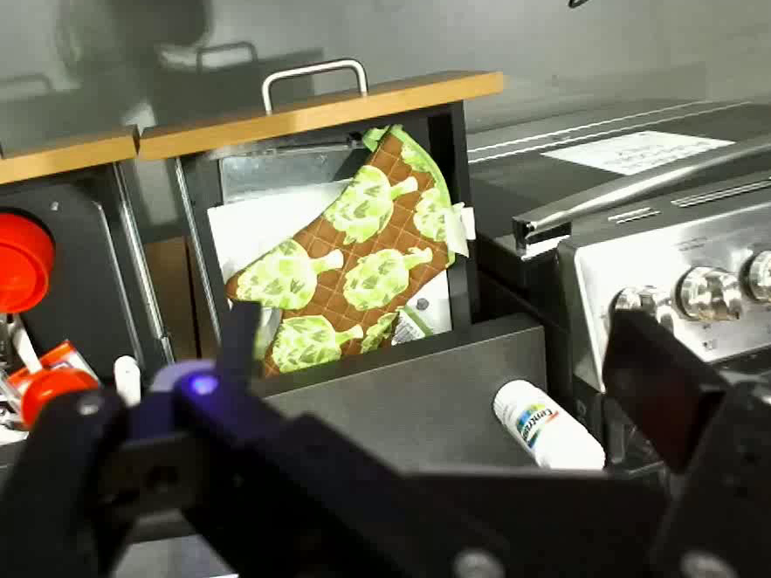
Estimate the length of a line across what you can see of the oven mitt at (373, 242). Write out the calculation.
Actual size ≈ 26.9 cm
Edge pixels: (264, 359), (439, 172)
Size in the image = √((439 - 264)² + (359 - 172)²) = 256 px
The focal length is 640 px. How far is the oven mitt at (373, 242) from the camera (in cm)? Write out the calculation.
Distance from the camera = focal length × actual size / size in the image = 640 × 26.9 / 256 = 67.2 cm
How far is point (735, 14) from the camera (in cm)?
137.2
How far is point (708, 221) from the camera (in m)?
0.593
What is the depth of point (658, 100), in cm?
140.3
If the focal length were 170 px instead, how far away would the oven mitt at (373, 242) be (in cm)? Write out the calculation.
Distance from the camera = focal length × actual size / size in the image = 170 × 26.9 / 256 = 17.9 cm
